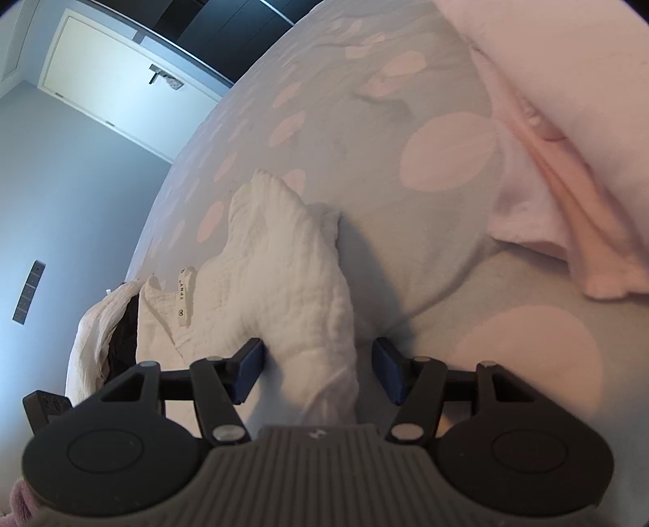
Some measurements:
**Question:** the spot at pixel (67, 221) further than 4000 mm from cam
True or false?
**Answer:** false

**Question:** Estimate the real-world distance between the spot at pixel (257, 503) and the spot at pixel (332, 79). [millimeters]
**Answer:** roughly 451 mm

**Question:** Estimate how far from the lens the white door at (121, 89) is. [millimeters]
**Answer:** It's 1838 mm away.

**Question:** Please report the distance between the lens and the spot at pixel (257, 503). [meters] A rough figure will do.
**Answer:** Maybe 0.04 m.

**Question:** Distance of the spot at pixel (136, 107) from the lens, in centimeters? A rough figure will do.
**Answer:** 202 cm, roughly.

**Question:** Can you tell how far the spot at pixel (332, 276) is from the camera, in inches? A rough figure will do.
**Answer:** Depth: 5 in.

